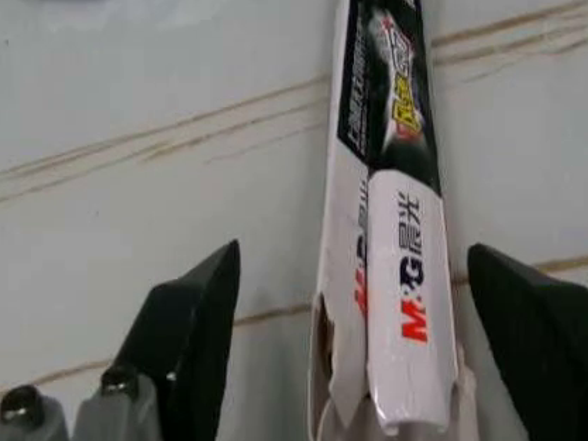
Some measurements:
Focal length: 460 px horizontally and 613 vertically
In terms of depth, which comes first from the camera: the long white-and-black wrapper at column 388, row 210 or the spot at column 23, row 266? Answer in a sentence.
Answer:
Pretty sure it's the long white-and-black wrapper at column 388, row 210.
In terms of depth, which comes first from the camera: the spot at column 309, row 176 or the spot at column 292, row 341? Tell me briefly.
Answer:
Pretty sure it's the spot at column 292, row 341.
In terms of depth, which comes first from the camera: the spot at column 48, row 2 or the spot at column 17, row 200? Tell me briefly.
Answer:
Pretty sure it's the spot at column 17, row 200.
In terms of depth, which comes first from the camera: the spot at column 422, row 203 or the spot at column 292, row 162? Tell me briefly.
Answer:
Pretty sure it's the spot at column 422, row 203.
In three-dimensional space, how far apart are the spot at column 17, row 200 and the long white-and-black wrapper at column 388, row 210? Tell me briefly.
Answer:
It's about 5.9 inches.
how far is the spot at column 309, row 176 from the spot at column 23, row 266 in real life
Tell me briefly.
Answer:
Just about 4.2 inches.
Work out how far the spot at column 292, row 341 is from the spot at column 422, row 203. Tell me briefly.
Answer:
Approximately 1.8 inches.
Roughly how far is the spot at column 292, row 162 from the spot at column 48, row 2 in the actual scene? Tell me briefly.
Answer:
Roughly 7.3 inches.
